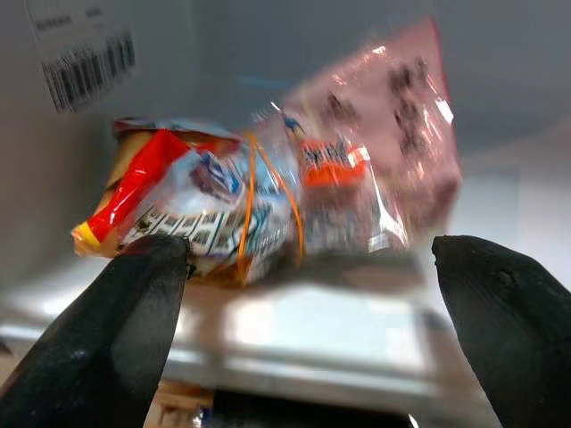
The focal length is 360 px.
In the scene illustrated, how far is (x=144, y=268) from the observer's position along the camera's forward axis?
0.073m

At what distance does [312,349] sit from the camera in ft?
0.396

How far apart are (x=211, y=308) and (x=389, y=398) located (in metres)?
0.066

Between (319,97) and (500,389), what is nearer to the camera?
(500,389)

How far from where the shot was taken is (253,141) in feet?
0.424

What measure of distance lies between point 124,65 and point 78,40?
0.030 meters

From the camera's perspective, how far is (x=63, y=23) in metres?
0.131

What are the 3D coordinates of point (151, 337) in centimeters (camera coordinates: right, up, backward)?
(-2.7, -2.6, -7.3)

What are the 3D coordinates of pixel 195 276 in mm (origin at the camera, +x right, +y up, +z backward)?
(-29, -23, -122)

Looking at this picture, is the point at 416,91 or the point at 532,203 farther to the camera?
the point at 532,203

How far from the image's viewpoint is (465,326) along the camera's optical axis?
0.283ft

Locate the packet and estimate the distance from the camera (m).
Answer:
(276, 204), 0.118 m

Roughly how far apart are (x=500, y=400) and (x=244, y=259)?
0.074 m

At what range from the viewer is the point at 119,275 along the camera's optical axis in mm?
70

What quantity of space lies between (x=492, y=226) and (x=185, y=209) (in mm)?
144

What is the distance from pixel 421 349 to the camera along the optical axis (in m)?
0.122

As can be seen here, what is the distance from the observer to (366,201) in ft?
0.367

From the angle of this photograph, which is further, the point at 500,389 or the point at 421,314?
the point at 421,314
